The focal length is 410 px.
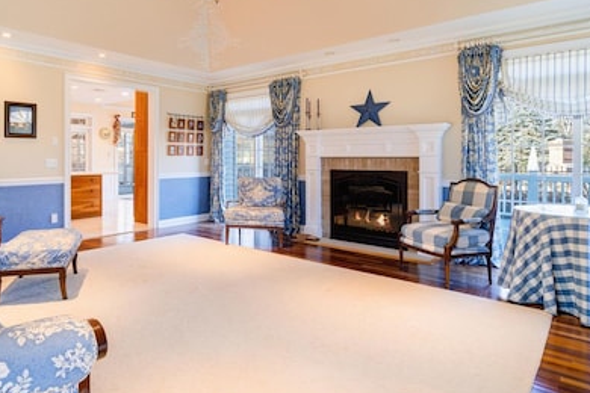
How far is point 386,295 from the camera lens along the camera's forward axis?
12.5ft

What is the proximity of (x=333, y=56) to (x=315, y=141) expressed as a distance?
4.12 ft

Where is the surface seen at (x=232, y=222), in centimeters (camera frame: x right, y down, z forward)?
(-90, 35, 557)

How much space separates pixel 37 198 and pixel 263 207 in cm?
318

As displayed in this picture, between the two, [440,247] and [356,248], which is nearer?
[440,247]

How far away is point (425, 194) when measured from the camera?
17.0 feet

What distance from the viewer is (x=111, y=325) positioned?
2885 millimetres

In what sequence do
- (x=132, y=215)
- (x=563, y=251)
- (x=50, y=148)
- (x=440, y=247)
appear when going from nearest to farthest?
(x=563, y=251) → (x=440, y=247) → (x=50, y=148) → (x=132, y=215)

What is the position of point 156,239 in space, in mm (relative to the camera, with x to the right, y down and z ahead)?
(-2051, 620, 5789)

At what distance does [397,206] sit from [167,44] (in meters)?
4.06

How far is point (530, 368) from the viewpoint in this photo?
2.72m

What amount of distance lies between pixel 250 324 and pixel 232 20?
4.41 m

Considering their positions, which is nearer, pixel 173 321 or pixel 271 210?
pixel 173 321

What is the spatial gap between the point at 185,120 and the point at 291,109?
6.90 ft

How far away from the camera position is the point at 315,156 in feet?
19.9

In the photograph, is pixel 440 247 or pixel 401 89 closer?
pixel 440 247

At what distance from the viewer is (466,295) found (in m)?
3.94

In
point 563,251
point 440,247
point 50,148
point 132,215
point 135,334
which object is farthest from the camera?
point 132,215

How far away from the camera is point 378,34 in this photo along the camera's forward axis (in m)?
4.98

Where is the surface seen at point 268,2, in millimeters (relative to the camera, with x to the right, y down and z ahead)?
(-363, -2567, 5101)

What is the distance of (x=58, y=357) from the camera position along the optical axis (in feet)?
3.47

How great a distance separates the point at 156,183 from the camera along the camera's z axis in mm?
6740

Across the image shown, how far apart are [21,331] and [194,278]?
10.0ft
